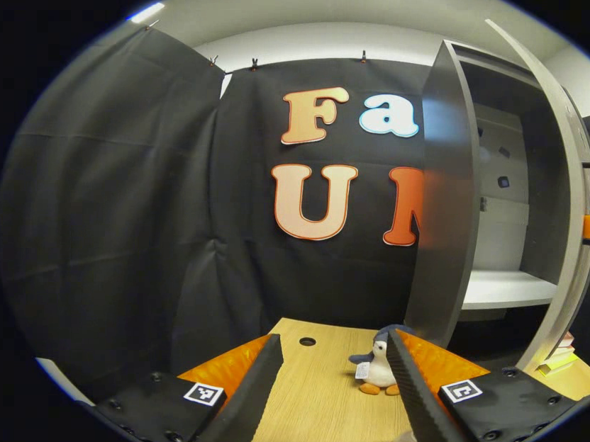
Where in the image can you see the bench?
[318,416]

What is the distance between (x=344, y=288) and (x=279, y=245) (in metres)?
0.309

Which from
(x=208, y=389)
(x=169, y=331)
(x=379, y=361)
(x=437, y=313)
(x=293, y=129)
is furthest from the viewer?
(x=293, y=129)

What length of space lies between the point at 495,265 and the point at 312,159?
0.783m

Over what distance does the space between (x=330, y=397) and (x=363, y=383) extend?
0.367ft

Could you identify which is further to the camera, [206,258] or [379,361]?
[206,258]

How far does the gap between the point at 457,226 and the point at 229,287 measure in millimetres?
834

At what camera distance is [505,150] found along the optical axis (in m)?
0.493

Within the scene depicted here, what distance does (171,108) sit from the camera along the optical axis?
651 millimetres

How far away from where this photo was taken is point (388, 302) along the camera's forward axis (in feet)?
2.433

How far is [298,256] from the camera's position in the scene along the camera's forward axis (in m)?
0.834

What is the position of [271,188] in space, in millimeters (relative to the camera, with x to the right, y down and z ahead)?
(-93, -144, 863)

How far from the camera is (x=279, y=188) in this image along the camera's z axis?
846 millimetres

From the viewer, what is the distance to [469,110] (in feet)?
0.830

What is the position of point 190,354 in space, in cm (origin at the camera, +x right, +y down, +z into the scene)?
(-43.1, 56.2, 66.4)

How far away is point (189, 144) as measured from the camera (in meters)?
0.772

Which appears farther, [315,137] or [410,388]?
[315,137]

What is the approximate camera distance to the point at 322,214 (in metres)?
0.804
